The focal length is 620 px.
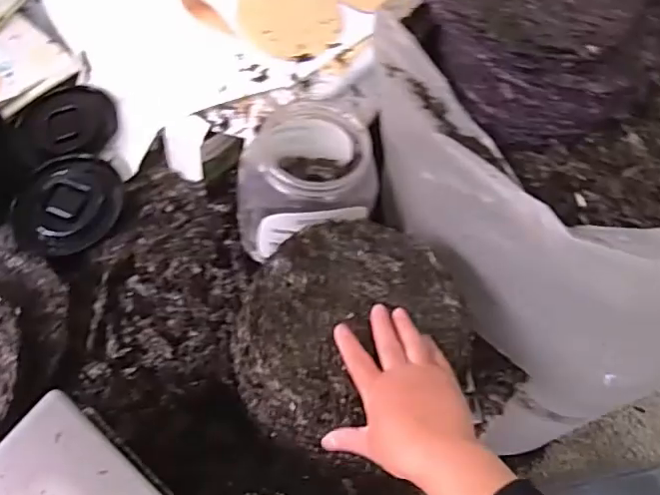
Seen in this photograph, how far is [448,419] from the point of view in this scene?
17.26 inches

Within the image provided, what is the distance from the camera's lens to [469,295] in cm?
69.3

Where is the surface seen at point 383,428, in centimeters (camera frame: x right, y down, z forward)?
(4.2, 14.0, 46.2)

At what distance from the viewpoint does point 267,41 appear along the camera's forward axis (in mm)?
743

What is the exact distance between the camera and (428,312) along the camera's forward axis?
0.558m

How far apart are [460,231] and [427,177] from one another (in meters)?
0.068

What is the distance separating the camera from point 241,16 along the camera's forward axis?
74.3 centimetres

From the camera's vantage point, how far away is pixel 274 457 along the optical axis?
2.090 feet

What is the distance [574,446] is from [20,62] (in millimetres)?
1429

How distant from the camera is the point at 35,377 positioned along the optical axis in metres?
0.599

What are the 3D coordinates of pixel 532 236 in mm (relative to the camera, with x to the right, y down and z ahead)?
(182, -15, 533)

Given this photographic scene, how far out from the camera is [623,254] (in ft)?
1.595

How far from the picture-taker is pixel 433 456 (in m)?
0.426

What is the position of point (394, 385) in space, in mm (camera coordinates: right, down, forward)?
(51, 108, 473)
